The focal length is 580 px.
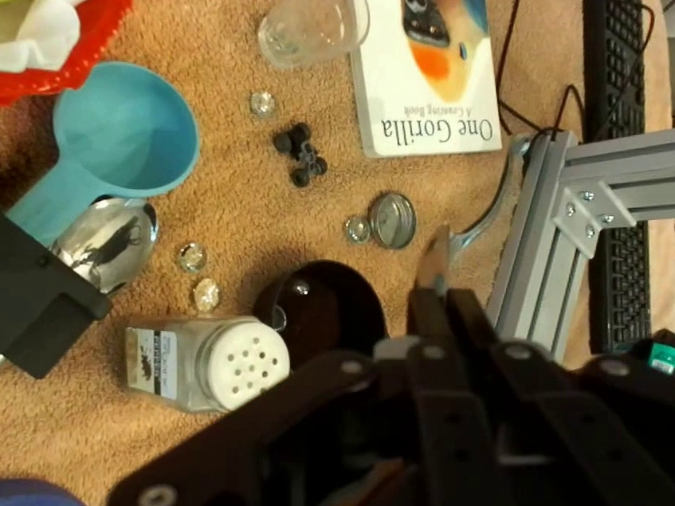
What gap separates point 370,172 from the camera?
0.439m

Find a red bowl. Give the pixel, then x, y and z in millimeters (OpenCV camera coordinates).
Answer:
(96, 42), at (-111, -96, 269)

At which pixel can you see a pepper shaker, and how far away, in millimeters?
(248,364), 250 millimeters

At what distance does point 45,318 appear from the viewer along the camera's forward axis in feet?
0.894

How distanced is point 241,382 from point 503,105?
0.420m

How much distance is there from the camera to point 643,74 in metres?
0.751

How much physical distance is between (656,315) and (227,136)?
2.070ft

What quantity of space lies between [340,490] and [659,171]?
18.40 inches

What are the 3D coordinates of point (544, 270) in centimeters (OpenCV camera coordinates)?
(18.8, 1.6, 53.4)

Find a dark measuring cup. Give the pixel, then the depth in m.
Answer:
(336,305), 0.409 m

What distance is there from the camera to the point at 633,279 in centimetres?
69.0

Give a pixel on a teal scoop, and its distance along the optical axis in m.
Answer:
[128,128], 0.321 m

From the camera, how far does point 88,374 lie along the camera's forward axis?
11.94 inches

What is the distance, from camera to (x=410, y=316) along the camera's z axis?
0.515ft

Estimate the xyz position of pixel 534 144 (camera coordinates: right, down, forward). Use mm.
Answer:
(197, -109, 591)

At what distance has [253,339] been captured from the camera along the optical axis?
25.3 centimetres

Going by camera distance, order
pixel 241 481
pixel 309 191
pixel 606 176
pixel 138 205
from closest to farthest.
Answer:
pixel 241 481 → pixel 138 205 → pixel 309 191 → pixel 606 176

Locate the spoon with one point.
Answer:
(434, 262)

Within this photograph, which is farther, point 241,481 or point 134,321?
point 134,321

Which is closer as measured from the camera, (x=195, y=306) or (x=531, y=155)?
(x=195, y=306)

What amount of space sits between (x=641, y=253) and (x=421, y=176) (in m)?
0.380

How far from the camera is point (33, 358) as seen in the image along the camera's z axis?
0.269 m
